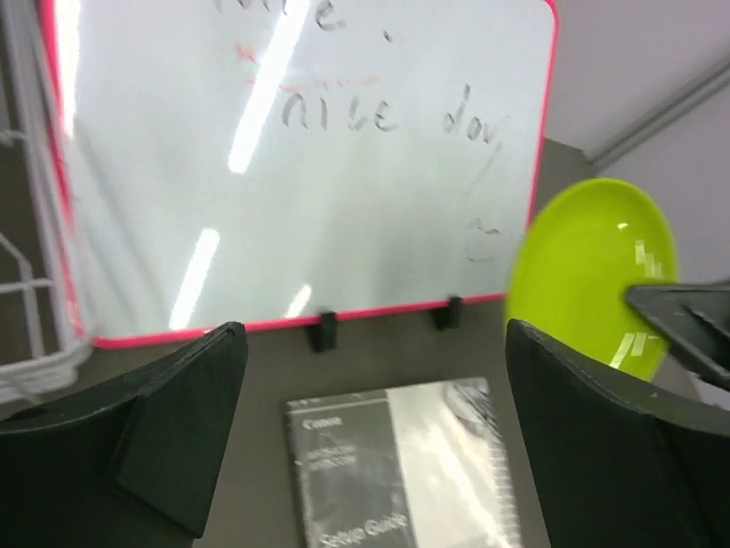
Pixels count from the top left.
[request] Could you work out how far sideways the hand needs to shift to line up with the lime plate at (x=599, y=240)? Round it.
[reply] The lateral offset of the lime plate at (x=599, y=240) from the gripper fingertips is 0.15 m right.
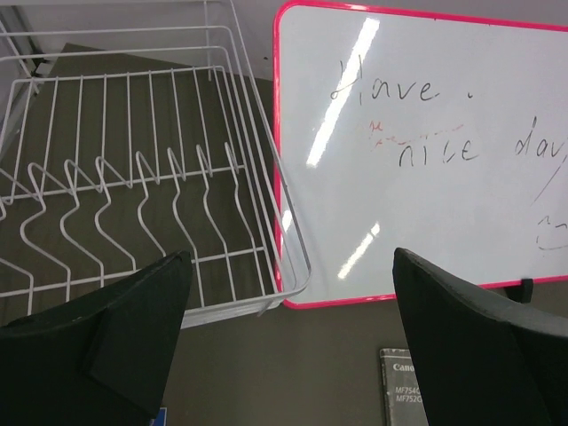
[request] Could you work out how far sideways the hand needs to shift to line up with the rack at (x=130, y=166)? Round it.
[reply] The lateral offset of the rack at (x=130, y=166) from the gripper fingertips is 0.19 m left.
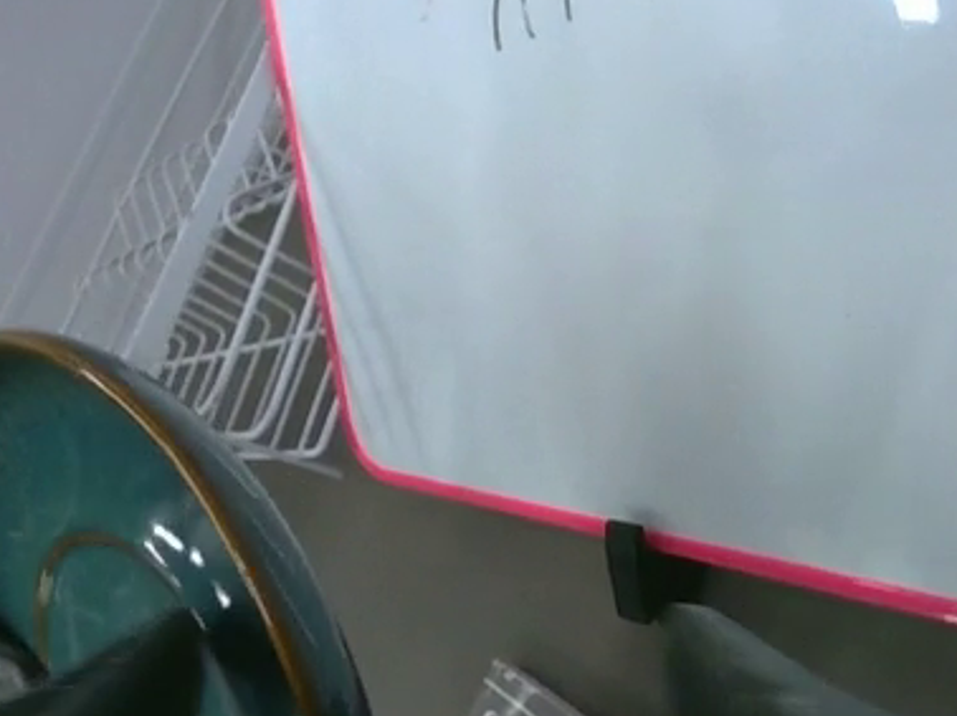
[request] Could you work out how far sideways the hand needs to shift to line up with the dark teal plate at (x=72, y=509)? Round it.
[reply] The lateral offset of the dark teal plate at (x=72, y=509) from the gripper fingertips is 0.06 m left.
